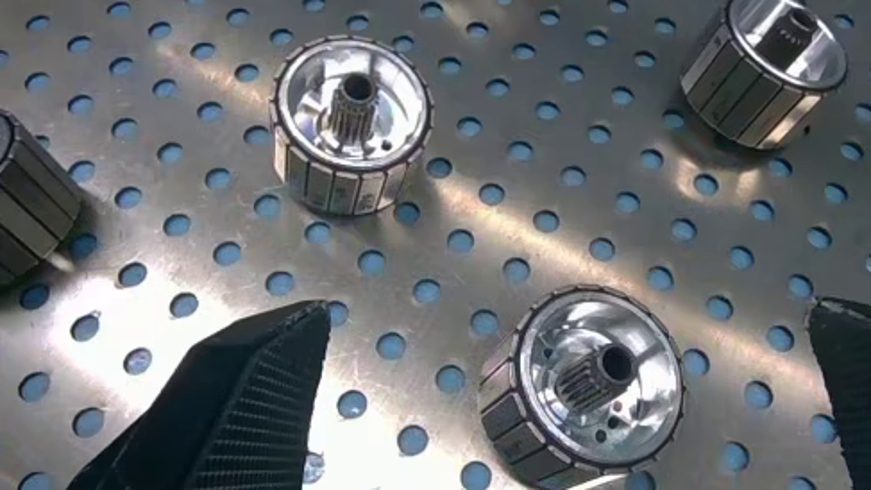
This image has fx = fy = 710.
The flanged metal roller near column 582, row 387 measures 4.5 centimeters across.
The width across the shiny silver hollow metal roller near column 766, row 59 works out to 4.0 centimeters.
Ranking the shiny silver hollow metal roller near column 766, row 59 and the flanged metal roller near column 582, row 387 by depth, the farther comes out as the shiny silver hollow metal roller.
